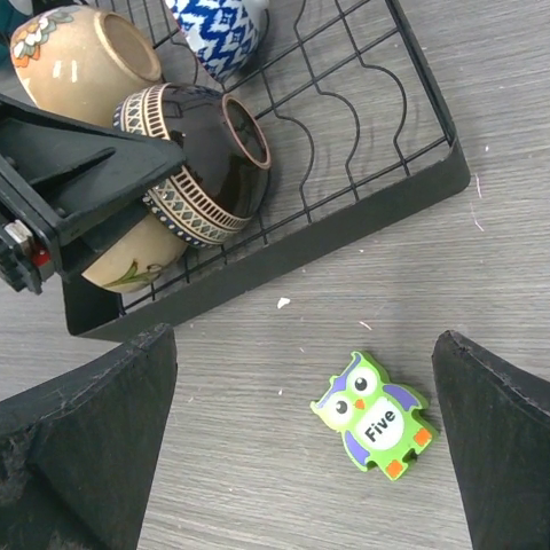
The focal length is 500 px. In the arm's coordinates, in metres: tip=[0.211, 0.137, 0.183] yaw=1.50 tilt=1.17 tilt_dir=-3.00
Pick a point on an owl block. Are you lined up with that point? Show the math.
Owl block: at (368, 407)
Where the gripper would land if it went straight down: (437, 371)
Gap right in the picture ≈ -0.039 m
Gap up in the picture ≈ -0.021 m
Picture right, in the arm's axes = (cos(yaw), sin(yaw)) = (cos(1.50), sin(1.50)) = (0.071, 0.997)
Picture up, in the arm's axes = (-sin(yaw), cos(yaw)) = (-0.997, 0.071)
Move = gap right × picture right + gap up × picture up = -0.039 × (0.071, 0.997) + (-0.021) × (-0.997, 0.071) = (0.018, -0.040) m
Target = tip + move = (0.211, 0.137) + (0.018, -0.040) = (0.229, 0.097) m
Length of the move = √(0.018² + (-0.040)²) = 0.044 m
Lined up (within 0.02 m)? 0.044 ≥ 0.02, so no
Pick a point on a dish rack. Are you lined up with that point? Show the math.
Dish rack: at (335, 86)
Where the gripper would land if it went straight down: (437, 371)
Gap right in the picture ≈ -0.052 m
Gap up in the picture ≈ 0.197 m
Picture right, in the arm's axes = (cos(yaw), sin(yaw)) = (cos(1.50), sin(1.50)) = (0.071, 0.997)
Picture up, in the arm's axes = (-sin(yaw), cos(yaw)) = (-0.997, 0.071)
Move = gap right × picture right + gap up × picture up = -0.052 × (0.071, 0.997) + 0.197 × (-0.997, 0.071) = (-0.200, -0.038) m
Target = tip + move = (0.211, 0.137) + (-0.200, -0.038) = (0.011, 0.099) m
Length of the move = √((-0.200)² + (-0.038)²) = 0.204 m
Lined up (within 0.02 m)? 0.204 ≥ 0.02, so no
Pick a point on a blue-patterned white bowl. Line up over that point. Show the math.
Blue-patterned white bowl: at (224, 23)
Where the gripper would land if it went straight down: (437, 371)
Gap right in the picture ≈ -0.107 m
Gap up in the picture ≈ 0.226 m
Picture right, in the arm's axes = (cos(yaw), sin(yaw)) = (cos(1.50), sin(1.50)) = (0.071, 0.997)
Picture up, in the arm's axes = (-sin(yaw), cos(yaw)) = (-0.997, 0.071)
Move = gap right × picture right + gap up × picture up = -0.107 × (0.071, 0.997) + 0.226 × (-0.997, 0.071) = (-0.233, -0.091) m
Target = tip + move = (0.211, 0.137) + (-0.233, -0.091) = (-0.022, 0.046) m
Length of the move = √((-0.233)² + (-0.091)²) = 0.250 m
Already lined up (within 0.02 m)? 0.250 ≥ 0.02, so no
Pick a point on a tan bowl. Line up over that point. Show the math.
Tan bowl: at (81, 52)
Where the gripper would land if it went straight down: (437, 371)
Gap right in the picture ≈ -0.209 m
Gap up in the picture ≈ 0.222 m
Picture right, in the arm's axes = (cos(yaw), sin(yaw)) = (cos(1.50), sin(1.50)) = (0.071, 0.997)
Picture up, in the arm's axes = (-sin(yaw), cos(yaw)) = (-0.997, 0.071)
Move = gap right × picture right + gap up × picture up = -0.209 × (0.071, 0.997) + 0.222 × (-0.997, 0.071) = (-0.236, -0.193) m
Target = tip + move = (0.211, 0.137) + (-0.236, -0.193) = (-0.025, -0.056) m
Length of the move = √((-0.236)² + (-0.193)²) = 0.305 m
Already lined up (within 0.02 m)? 0.305 ≥ 0.02, so no
